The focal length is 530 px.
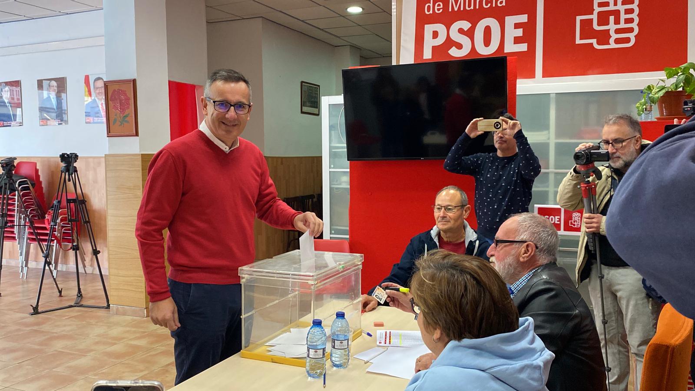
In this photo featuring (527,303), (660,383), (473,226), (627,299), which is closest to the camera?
(660,383)

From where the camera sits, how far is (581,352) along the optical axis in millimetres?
1639

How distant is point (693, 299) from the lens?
68cm

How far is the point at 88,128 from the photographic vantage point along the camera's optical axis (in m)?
6.96

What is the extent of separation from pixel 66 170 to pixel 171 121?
1.23 metres

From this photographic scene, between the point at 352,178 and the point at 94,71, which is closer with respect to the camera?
the point at 352,178

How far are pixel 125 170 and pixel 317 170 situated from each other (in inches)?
150

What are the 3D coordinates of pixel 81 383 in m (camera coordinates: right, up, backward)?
(-1.81, -1.28, -3.58)

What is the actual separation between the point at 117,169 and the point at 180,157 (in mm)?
3424

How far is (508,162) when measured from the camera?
320 cm

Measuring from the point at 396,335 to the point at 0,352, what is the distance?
3607 mm

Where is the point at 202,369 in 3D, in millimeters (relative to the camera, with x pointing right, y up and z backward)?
(-606, -724, -2201)

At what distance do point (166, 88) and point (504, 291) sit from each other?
194 inches

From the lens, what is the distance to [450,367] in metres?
1.16

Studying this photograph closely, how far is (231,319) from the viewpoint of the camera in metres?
2.27

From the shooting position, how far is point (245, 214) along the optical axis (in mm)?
2365

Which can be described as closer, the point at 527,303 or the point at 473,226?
the point at 527,303

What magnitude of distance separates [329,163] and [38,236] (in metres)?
4.12

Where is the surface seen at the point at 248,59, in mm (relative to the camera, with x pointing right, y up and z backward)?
(-1338, 1844, -7141)

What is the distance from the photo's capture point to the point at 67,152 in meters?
7.22

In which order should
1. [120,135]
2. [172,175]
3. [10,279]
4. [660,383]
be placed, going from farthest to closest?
[10,279], [120,135], [172,175], [660,383]

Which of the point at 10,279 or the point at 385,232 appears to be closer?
the point at 385,232

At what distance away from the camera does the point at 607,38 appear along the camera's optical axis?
3938 millimetres
